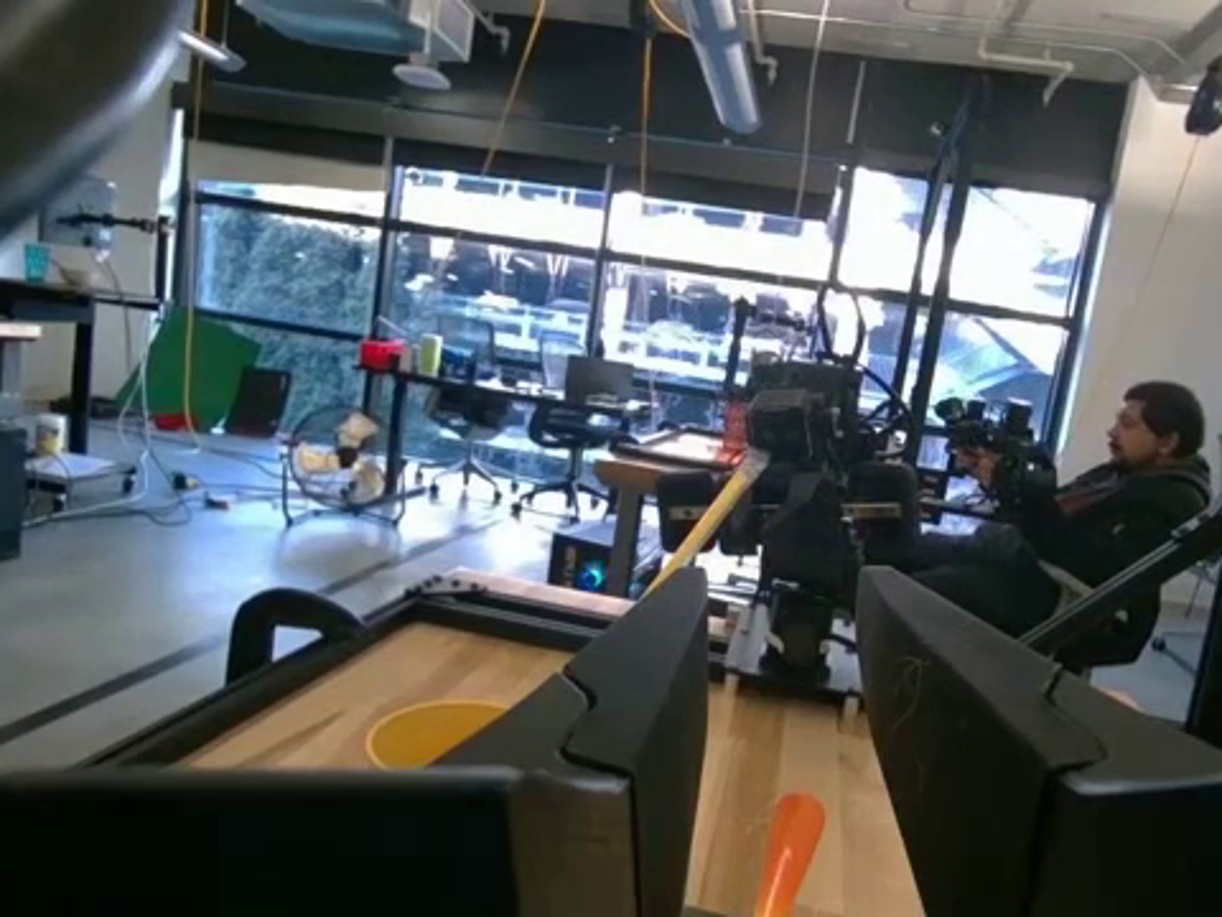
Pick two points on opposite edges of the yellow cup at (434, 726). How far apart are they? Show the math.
True size ≈ 5.5 cm
Endpoints: (370, 758), (480, 704)
Size in pixels = √((480 - 370)² + (758 - 704)²) = 123 px
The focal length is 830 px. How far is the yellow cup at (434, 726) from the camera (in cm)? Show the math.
Distance = focal length × true size / size in pixels = 830 × 5.5 / 123 = 37.1 cm
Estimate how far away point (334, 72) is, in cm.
450.4
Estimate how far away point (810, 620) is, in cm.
74.5
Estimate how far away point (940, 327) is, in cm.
421.1
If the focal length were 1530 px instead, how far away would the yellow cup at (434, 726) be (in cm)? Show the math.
Distance = focal length × true size / size in pixels = 1530 × 5.5 / 123 = 68.4 cm
